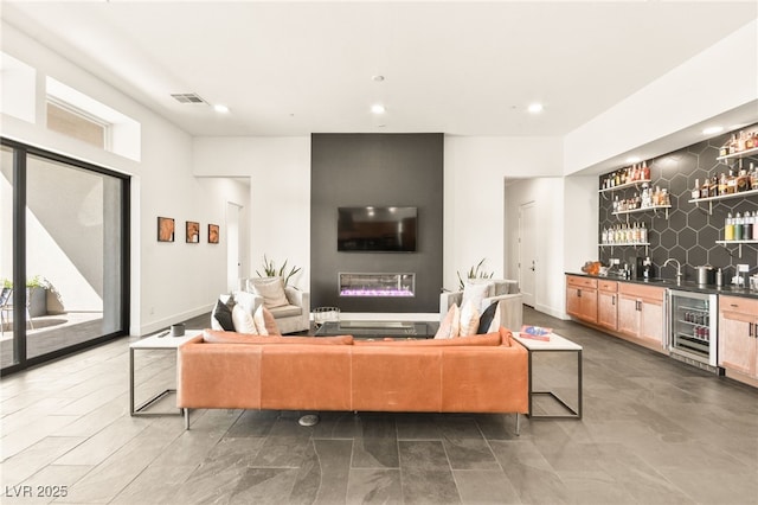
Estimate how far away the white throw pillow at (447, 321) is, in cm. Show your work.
Opposite edges: (455, 303), (441, 339)
True size ~ 31.0 cm
Size in the image = sqrt((455 - 441)**2 + (339 - 303)**2) = 39 px
Focal length ~ 360 px
Depth = focal length * true size / size in the image = 360 * 31.0 / 39 = 286.2 cm
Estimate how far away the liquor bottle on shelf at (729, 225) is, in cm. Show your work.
Opposite edges: (728, 213), (728, 241)
True size ~ 31.1 cm
Size in the image = 241 - 213 = 28 px
Depth = focal length * true size / size in the image = 360 * 31.1 / 28 = 399.9 cm
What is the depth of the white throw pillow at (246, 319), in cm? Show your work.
Opposite edges: (238, 303), (246, 334)
True size ~ 25.5 cm
Size in the image = sqrt((246 - 238)**2 + (334 - 303)**2) = 32 px
Depth = focal length * true size / size in the image = 360 * 25.5 / 32 = 286.9 cm
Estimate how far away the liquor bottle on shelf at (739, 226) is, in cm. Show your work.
Opposite edges: (739, 212), (738, 240)
True size ~ 30.5 cm
Size in the image = sqrt((739 - 738)**2 + (240 - 212)**2) = 28 px
Depth = focal length * true size / size in the image = 360 * 30.5 / 28 = 392.1 cm
